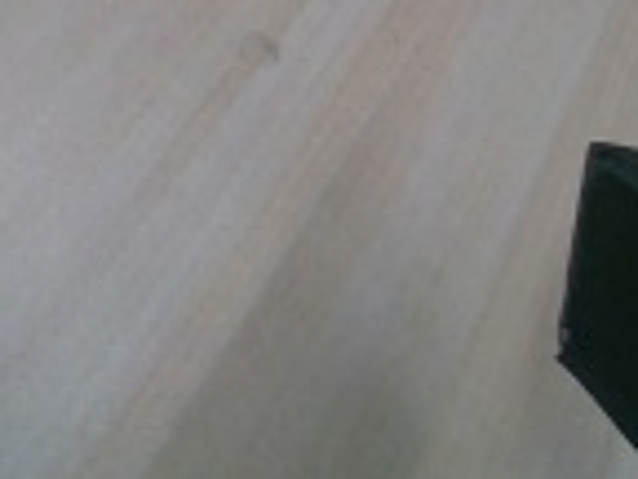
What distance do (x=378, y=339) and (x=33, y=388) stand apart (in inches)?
1.73

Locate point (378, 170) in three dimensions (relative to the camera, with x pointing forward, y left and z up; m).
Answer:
(0.139, -0.008, 0.010)

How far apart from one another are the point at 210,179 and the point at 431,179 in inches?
1.26

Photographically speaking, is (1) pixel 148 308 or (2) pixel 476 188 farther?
(2) pixel 476 188

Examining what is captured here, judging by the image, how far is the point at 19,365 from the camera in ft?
0.36

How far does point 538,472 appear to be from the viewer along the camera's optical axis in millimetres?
127

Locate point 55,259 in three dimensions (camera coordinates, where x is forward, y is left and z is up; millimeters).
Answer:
(118, 33, -3)

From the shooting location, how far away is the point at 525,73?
0.15 meters

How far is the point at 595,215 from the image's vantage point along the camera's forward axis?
0.10 meters

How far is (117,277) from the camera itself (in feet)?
0.39

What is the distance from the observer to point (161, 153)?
0.13 metres

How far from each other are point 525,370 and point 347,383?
24 millimetres

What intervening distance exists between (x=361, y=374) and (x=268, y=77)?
0.04 metres

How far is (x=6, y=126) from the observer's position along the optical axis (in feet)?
0.41

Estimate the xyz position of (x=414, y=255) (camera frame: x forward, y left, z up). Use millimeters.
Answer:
(135, -12, -2)

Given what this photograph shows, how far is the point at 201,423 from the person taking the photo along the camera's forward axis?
0.12m

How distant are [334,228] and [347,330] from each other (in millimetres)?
14

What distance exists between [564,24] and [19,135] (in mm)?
90

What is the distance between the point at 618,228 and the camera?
0.10 m

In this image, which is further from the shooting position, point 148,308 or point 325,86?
point 325,86
